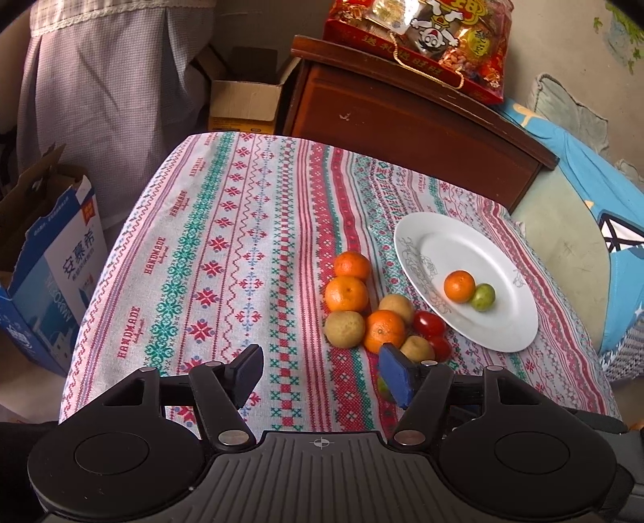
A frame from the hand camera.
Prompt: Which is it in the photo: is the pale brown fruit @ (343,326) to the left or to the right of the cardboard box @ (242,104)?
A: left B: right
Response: B

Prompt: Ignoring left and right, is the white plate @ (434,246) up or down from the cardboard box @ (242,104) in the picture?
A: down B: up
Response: A

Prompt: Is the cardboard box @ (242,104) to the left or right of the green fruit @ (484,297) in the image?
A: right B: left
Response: B

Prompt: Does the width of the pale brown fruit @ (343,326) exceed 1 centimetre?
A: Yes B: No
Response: A

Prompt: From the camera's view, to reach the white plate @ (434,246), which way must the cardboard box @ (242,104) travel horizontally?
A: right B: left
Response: A

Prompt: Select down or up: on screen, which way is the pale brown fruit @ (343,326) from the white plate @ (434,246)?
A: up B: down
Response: B

